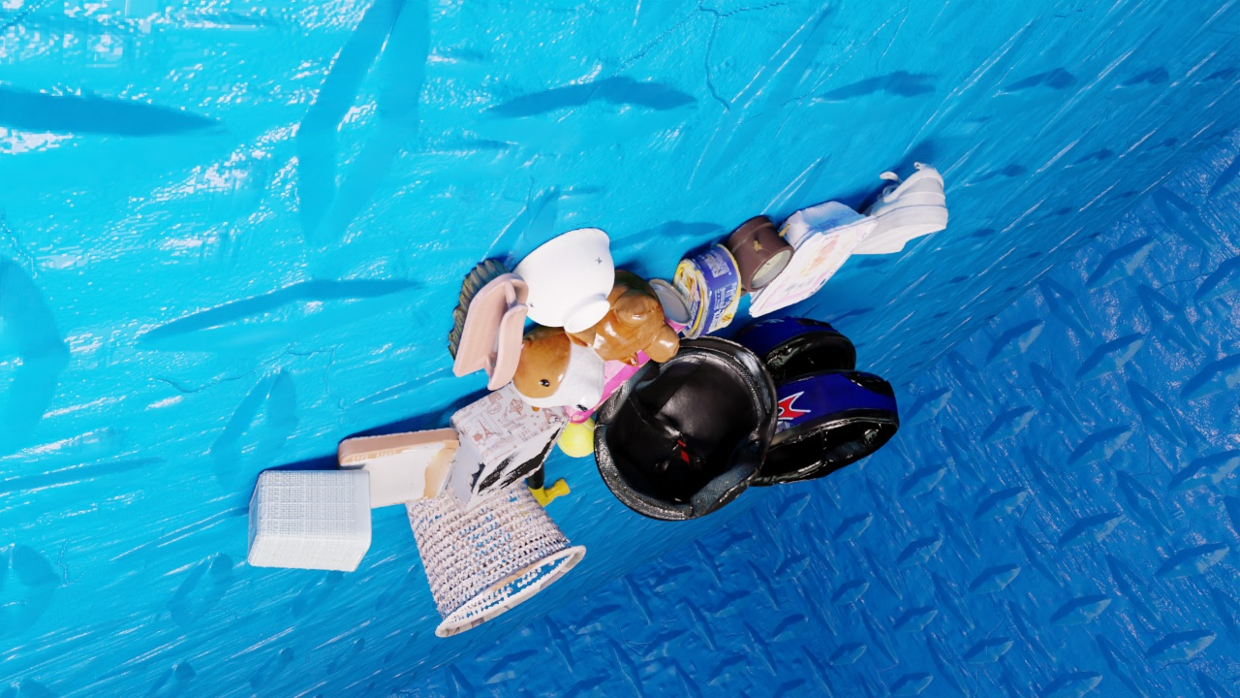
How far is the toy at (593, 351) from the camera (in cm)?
96.9
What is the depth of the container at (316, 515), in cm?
94.4
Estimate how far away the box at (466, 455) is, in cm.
106.9
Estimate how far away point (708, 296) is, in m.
1.044
